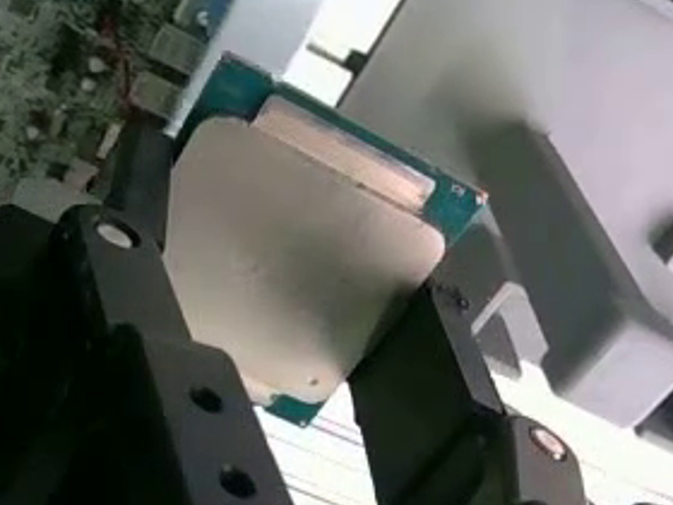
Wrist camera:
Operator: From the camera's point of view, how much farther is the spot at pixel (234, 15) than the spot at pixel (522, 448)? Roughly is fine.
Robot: Close to 6 centimetres.
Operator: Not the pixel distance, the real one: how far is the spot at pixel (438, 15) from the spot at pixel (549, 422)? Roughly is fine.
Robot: approx 20 centimetres
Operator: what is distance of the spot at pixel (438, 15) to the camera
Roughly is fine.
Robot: It's roughly 35 centimetres from the lens.
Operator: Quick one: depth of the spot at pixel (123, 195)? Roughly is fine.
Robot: 12 centimetres or so.
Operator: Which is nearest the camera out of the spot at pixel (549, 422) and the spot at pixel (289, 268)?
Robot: That's the spot at pixel (289, 268).
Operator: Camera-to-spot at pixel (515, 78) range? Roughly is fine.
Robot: The spot at pixel (515, 78) sits about 37 centimetres away.
